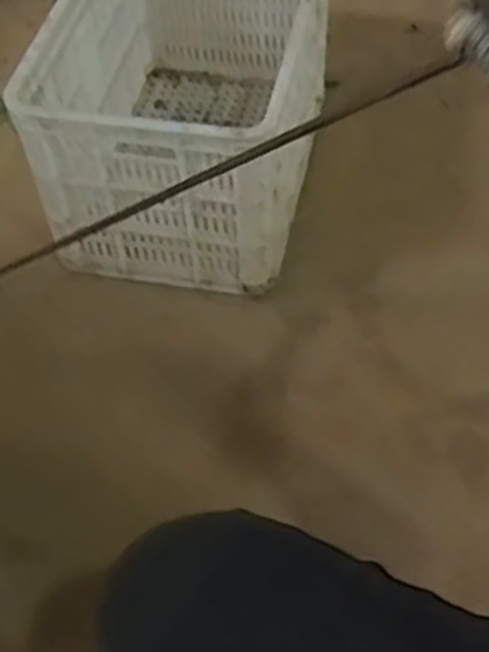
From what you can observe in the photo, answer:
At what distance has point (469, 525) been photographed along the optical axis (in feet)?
3.484

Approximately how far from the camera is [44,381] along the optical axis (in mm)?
1137

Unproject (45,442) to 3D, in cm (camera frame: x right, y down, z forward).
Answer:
(-25.9, 15.2, 110.9)

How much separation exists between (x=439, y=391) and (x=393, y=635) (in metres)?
0.677

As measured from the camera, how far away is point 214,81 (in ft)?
5.114

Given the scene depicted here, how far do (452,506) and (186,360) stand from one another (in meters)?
0.396

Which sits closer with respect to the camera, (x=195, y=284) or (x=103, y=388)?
(x=103, y=388)

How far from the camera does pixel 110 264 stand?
128.5 centimetres

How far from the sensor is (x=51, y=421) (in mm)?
1118

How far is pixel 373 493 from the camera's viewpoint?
1.097m

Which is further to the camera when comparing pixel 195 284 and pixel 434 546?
pixel 195 284

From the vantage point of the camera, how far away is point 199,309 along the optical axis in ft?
3.971

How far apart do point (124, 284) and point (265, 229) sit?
0.749 feet

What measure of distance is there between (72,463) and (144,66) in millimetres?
798

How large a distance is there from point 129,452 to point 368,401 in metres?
0.326

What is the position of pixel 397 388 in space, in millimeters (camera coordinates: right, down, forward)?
(207, 85, 1154)

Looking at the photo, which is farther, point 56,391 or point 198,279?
point 198,279

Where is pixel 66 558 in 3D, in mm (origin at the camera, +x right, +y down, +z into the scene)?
(-229, 299, 1084)

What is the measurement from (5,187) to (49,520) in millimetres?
587

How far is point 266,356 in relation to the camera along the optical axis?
1.176 metres

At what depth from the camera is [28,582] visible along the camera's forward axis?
1071 millimetres
